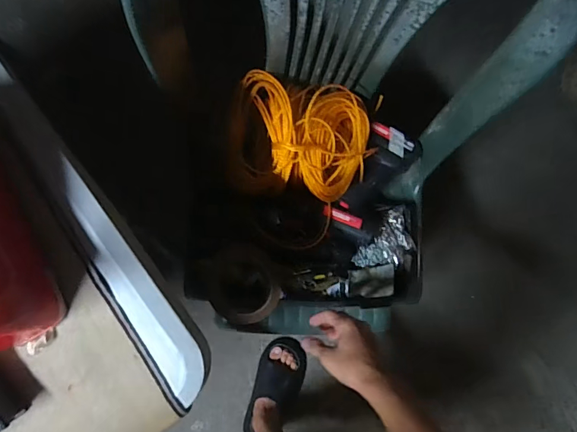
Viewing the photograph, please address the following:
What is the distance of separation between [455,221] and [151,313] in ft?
3.372

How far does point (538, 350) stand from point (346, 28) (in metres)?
1.130

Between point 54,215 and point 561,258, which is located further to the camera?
point 561,258

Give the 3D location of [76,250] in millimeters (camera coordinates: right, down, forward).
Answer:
(-180, 29, 357)

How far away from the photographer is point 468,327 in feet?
3.954

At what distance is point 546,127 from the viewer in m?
1.113

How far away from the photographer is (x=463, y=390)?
1.189m

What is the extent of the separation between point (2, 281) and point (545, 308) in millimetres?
1335

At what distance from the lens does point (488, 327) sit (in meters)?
1.208

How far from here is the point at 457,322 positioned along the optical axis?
120.6 centimetres

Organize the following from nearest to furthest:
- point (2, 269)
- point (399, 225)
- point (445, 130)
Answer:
point (2, 269), point (445, 130), point (399, 225)

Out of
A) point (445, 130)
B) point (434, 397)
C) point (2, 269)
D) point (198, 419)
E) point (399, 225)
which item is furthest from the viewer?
point (434, 397)

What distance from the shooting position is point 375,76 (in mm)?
626

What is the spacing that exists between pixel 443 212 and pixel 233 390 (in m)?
0.750

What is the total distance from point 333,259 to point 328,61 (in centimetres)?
30.5

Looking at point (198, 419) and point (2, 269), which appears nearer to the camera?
point (2, 269)

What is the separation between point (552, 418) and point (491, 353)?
0.251 metres

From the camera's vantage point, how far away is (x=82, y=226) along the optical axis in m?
0.359

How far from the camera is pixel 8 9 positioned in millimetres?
1013

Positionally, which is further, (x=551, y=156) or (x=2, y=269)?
(x=551, y=156)

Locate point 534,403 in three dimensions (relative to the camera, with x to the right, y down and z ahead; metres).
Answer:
(0.702, 0.536, 1.196)

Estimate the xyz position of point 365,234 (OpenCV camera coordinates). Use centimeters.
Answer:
(12.1, 2.9, 65.9)

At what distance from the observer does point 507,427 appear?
1.190 m
